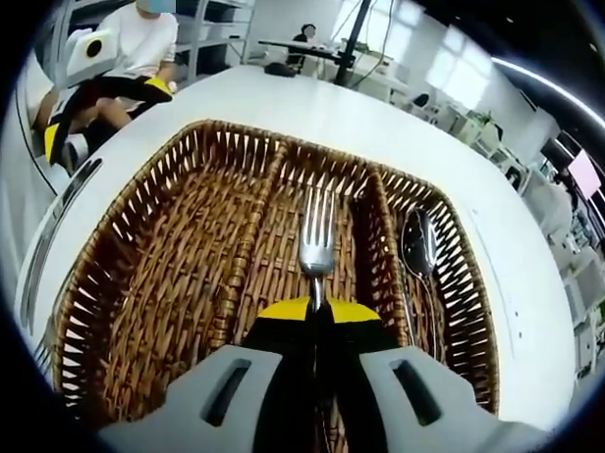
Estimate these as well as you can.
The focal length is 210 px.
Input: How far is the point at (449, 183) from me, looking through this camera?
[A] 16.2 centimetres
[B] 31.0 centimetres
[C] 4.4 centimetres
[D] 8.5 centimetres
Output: [B]
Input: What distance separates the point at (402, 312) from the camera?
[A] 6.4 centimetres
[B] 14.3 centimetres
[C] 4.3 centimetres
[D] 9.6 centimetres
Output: [D]
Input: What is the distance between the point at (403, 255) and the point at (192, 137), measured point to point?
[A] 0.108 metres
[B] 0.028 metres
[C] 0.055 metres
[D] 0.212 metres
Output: [D]
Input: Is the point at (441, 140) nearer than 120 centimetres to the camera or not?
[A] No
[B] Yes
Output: [B]
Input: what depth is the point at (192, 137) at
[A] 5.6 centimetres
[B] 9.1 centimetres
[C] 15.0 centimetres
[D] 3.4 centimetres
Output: [C]
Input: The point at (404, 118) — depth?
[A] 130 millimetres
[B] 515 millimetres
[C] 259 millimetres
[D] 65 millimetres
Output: [B]
